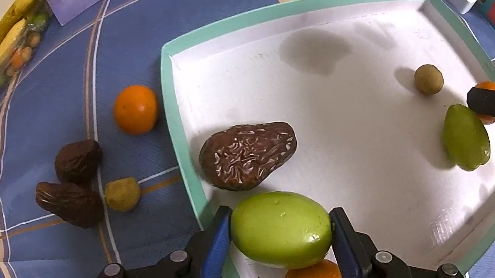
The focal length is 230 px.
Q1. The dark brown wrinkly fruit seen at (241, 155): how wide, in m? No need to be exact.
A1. ~0.03 m

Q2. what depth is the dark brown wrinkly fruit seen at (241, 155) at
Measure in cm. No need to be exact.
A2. ~12 cm

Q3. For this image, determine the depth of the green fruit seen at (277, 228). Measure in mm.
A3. ~97 mm

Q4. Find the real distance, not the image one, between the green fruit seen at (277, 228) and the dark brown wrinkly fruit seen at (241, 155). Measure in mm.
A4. ~42 mm

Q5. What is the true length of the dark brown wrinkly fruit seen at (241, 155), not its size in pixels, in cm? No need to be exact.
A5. ~6 cm

